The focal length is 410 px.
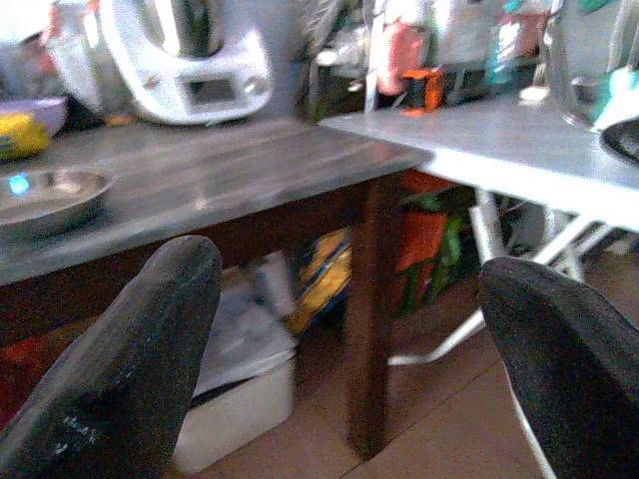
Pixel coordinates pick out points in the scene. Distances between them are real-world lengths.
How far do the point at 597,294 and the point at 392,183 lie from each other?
50.0cm

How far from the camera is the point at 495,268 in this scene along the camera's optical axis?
96 mm

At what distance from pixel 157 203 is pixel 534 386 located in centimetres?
42.4

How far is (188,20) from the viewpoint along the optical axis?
0.731m

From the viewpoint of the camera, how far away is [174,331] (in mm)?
73

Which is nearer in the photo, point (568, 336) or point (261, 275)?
point (568, 336)

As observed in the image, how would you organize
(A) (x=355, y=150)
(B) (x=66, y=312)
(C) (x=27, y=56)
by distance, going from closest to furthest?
(B) (x=66, y=312)
(A) (x=355, y=150)
(C) (x=27, y=56)

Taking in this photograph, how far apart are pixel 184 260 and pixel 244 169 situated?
456 millimetres

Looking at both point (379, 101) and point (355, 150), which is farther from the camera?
point (379, 101)

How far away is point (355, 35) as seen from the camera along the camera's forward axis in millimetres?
915

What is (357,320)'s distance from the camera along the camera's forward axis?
732mm

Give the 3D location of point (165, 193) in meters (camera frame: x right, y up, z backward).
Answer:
(-0.179, 0.052, -0.459)

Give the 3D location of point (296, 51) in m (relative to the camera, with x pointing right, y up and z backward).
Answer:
(-0.068, 0.478, -1.029)

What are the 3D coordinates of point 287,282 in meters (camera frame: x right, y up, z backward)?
(-0.088, -0.109, -1.006)

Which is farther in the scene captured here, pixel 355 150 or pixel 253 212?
pixel 355 150

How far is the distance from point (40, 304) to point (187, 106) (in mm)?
486

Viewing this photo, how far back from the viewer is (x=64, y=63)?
0.781 m

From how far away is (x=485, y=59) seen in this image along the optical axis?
1.064m

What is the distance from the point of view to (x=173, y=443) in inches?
3.01

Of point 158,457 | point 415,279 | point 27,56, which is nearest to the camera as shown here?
point 158,457

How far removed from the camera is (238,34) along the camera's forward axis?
0.824 m

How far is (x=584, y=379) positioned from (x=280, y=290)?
3.074ft

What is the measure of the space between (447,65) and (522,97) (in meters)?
0.196
